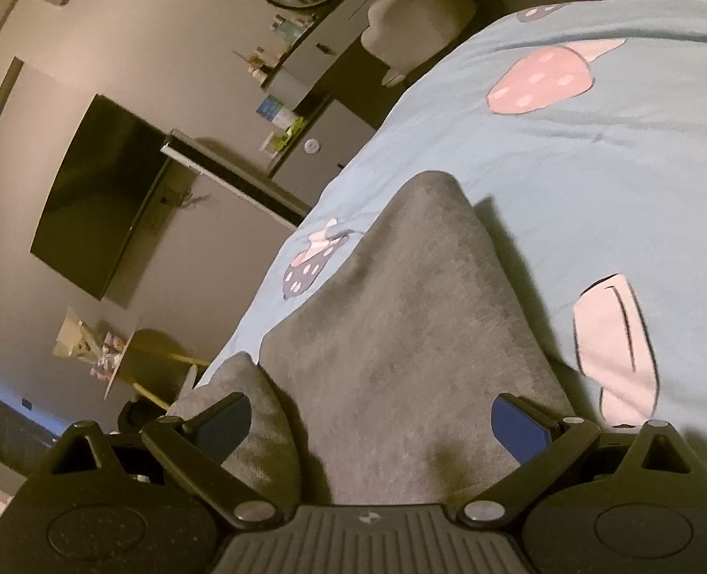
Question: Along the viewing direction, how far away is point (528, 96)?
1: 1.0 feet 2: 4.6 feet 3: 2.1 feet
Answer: 1

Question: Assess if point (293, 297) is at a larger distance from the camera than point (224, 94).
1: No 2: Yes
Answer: 1

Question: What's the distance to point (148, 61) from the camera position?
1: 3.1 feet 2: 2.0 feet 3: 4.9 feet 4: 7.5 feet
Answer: 3

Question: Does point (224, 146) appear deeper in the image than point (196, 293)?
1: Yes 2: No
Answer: 2

